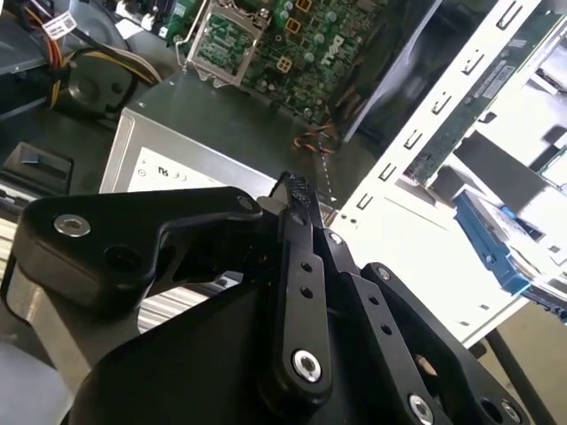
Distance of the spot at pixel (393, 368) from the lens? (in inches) 2.7
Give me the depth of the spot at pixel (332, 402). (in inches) 2.6
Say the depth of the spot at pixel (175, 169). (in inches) 8.5
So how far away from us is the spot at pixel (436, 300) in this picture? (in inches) 19.4
